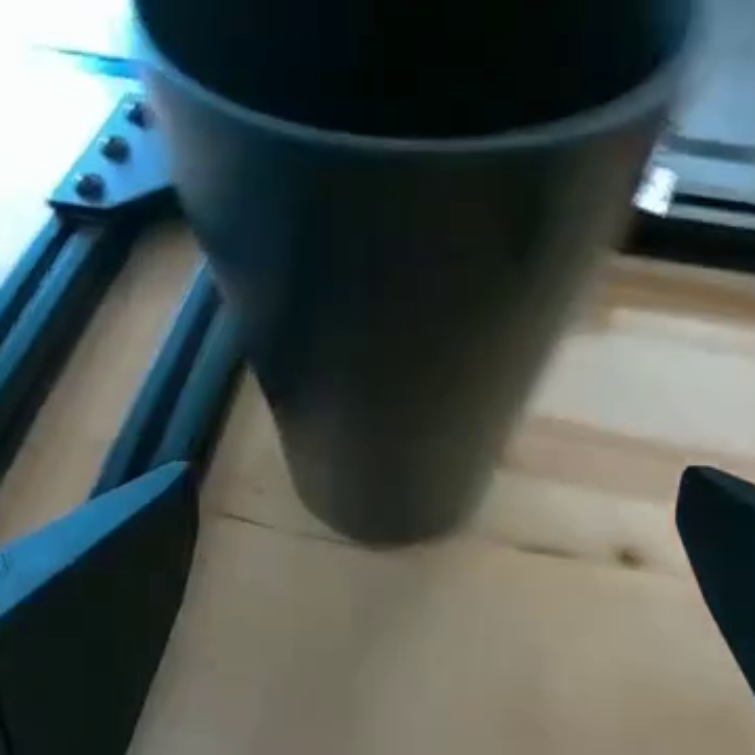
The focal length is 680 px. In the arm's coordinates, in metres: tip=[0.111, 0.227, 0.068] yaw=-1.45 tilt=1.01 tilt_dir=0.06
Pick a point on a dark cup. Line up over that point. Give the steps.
Dark cup: at (405, 250)
Spot straight below the gripper: (404, 641)
Gap right in the image ≈ -0.012 m
Gap up in the image ≈ 0.011 m
Image right, in the arm's axes = (cos(yaw), sin(yaw)) = (cos(-1.45), sin(-1.45)) = (0.121, -0.993)
Image up, in the arm's axes = (-sin(yaw), cos(yaw)) = (0.993, 0.121)
Move = gap right × image right + gap up × image up = -0.012 × (0.121, -0.993) + 0.011 × (0.993, 0.121) = (0.009, 0.013) m
Goal = tip + move = (0.111, 0.227) + (0.009, 0.013) = (0.120, 0.240) m
Length of the move = √(0.009² + 0.013²) = 0.016 m
Lined up already (within 0.02 m)? 0.016 < 0.02, so yes
